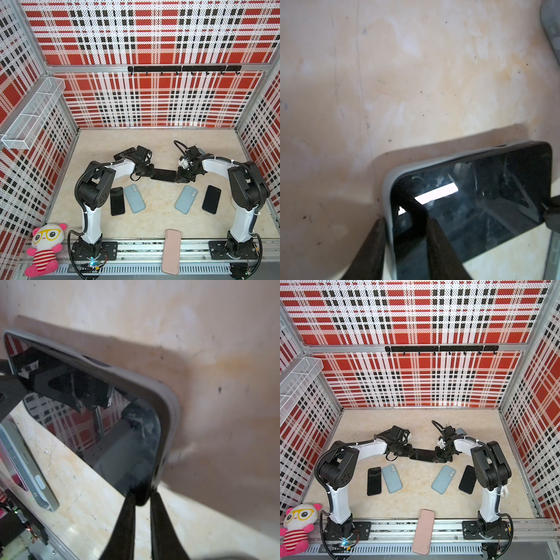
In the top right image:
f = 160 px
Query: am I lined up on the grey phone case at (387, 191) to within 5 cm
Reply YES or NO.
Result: YES
